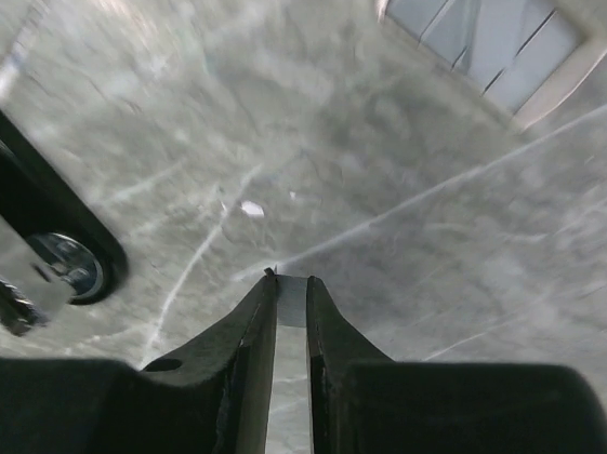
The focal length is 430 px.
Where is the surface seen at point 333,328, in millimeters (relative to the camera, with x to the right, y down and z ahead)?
(7, 23, 96)

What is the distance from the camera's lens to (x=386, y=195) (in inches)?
5.90

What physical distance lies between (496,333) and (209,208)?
5.22 inches

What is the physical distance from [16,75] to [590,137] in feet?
0.601

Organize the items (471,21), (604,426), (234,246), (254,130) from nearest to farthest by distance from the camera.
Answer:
(604,426), (471,21), (254,130), (234,246)

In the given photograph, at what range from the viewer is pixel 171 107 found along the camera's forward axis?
0.135m

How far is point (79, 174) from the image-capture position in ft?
0.478

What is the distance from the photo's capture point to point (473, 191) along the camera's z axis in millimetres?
149

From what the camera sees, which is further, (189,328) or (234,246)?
(189,328)

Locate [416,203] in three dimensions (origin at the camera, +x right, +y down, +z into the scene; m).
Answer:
(0.040, -0.008, 0.152)

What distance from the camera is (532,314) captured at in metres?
0.178

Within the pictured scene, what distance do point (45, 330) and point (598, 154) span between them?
0.225 metres

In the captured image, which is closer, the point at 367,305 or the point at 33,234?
the point at 33,234

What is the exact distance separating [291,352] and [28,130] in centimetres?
13.1

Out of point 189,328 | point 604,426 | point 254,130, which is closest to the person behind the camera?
point 604,426

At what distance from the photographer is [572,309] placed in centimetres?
17.7

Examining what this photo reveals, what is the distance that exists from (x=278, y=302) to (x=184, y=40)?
0.100m

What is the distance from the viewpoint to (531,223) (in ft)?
0.511

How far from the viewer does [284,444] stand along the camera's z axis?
8.78 inches

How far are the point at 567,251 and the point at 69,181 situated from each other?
185mm

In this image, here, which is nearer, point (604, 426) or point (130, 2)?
point (604, 426)

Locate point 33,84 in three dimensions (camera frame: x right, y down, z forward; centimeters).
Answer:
(-8.3, -4.4, 13.1)

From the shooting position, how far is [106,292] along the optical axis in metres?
0.162
